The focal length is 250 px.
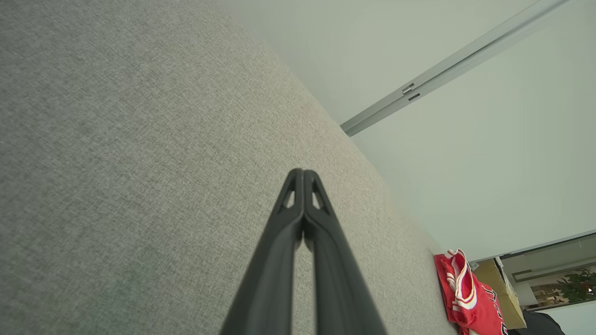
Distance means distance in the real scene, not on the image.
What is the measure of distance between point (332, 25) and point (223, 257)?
0.59 m

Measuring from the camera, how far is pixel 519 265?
288.4cm

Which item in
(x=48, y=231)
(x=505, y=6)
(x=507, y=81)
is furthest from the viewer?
(x=507, y=81)

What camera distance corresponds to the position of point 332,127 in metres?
0.41

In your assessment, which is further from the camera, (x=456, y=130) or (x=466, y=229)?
(x=466, y=229)

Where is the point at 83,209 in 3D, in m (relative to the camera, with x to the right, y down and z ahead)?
(-0.109, 0.021, 0.119)

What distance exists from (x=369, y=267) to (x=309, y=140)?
172mm

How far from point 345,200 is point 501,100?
2.058 feet

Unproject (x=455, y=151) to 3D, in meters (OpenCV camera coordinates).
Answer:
(0.496, -0.049, 0.773)

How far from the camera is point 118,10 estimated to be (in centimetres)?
18.2

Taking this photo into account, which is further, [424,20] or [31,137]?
[424,20]

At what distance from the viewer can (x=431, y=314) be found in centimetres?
36.8

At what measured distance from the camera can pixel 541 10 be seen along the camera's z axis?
1.610ft

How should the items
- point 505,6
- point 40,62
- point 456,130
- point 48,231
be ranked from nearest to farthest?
point 48,231 < point 40,62 < point 505,6 < point 456,130

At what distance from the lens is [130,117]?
0.15 metres

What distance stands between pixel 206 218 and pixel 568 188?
3.620 ft

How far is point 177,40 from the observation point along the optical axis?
21.7 centimetres

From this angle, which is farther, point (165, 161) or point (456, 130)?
point (456, 130)

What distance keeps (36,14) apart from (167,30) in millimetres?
93

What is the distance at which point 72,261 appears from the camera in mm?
109

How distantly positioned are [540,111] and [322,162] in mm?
717

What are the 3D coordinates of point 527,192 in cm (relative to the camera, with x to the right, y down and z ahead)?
(76.9, 8.3, 80.4)

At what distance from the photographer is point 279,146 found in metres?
0.26
